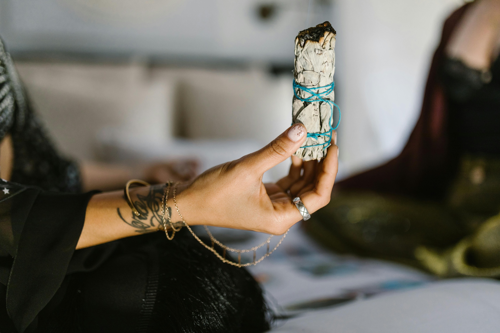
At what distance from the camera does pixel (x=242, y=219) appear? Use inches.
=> 11.1 inches
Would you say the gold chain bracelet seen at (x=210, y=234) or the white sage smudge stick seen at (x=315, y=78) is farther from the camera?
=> the gold chain bracelet
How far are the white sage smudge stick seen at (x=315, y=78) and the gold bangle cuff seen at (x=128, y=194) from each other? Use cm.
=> 17.0 centimetres
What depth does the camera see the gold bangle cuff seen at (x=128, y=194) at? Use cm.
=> 29.4 centimetres
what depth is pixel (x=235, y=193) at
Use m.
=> 0.271 metres
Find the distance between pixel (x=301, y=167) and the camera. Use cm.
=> 33.4 centimetres
